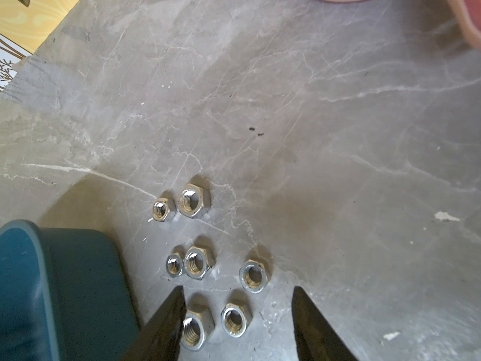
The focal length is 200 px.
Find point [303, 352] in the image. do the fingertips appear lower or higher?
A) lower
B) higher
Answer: B) higher
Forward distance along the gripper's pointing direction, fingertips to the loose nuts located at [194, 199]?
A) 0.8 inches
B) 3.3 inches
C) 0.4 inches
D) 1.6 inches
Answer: B) 3.3 inches
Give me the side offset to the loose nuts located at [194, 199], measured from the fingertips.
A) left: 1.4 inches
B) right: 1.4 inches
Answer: A) left: 1.4 inches
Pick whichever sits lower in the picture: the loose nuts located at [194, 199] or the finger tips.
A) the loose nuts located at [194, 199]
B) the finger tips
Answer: B) the finger tips
